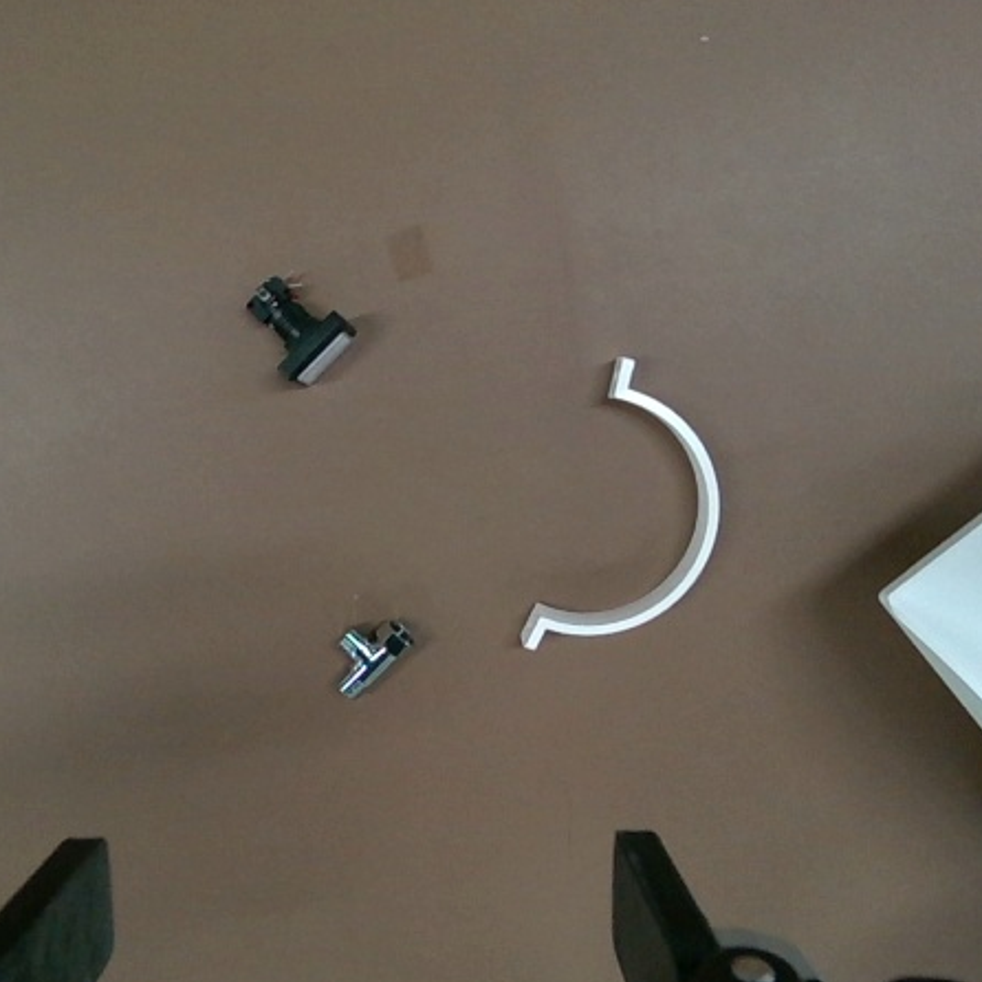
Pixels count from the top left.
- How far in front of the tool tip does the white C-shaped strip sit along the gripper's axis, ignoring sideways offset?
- 38.8 cm
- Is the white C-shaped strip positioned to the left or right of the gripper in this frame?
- right
